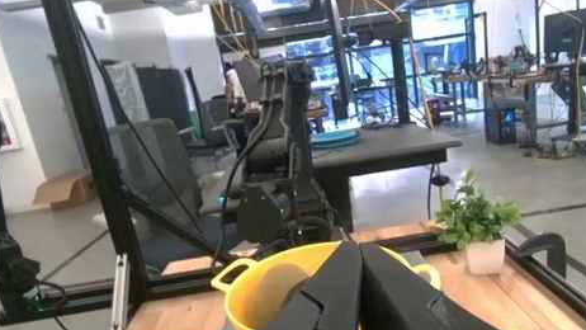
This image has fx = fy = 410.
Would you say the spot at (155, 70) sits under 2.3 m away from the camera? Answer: No.
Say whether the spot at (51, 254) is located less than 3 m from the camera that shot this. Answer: No.
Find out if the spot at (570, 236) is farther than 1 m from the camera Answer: Yes.
